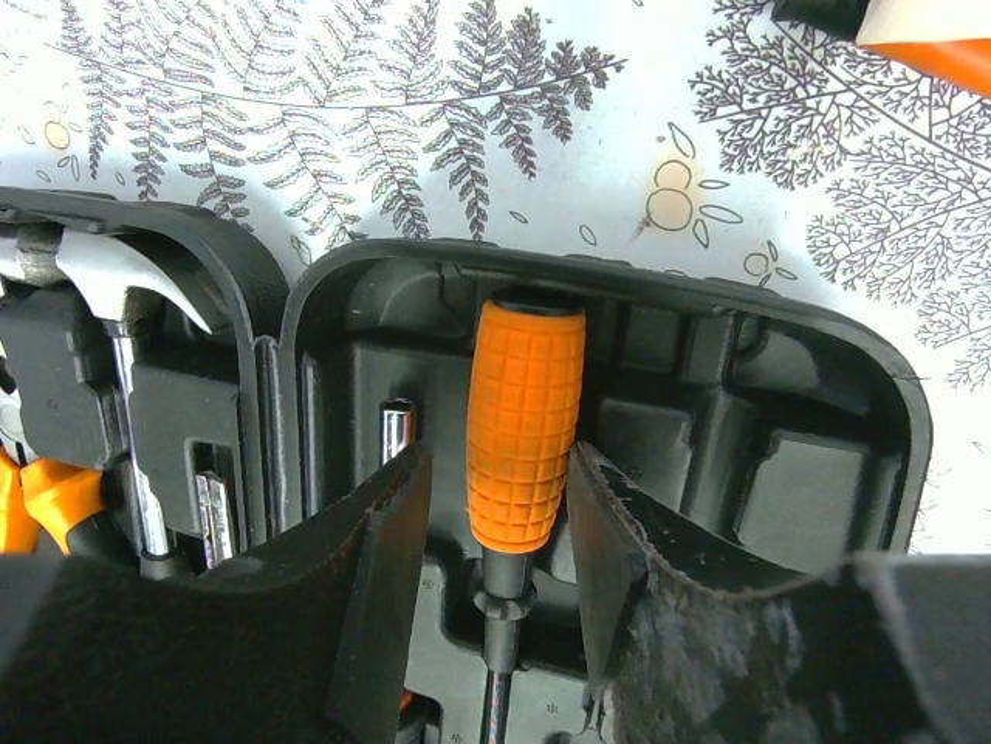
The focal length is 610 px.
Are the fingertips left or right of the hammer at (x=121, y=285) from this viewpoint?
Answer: right
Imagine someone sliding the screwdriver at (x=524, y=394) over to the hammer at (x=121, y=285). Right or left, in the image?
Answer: left
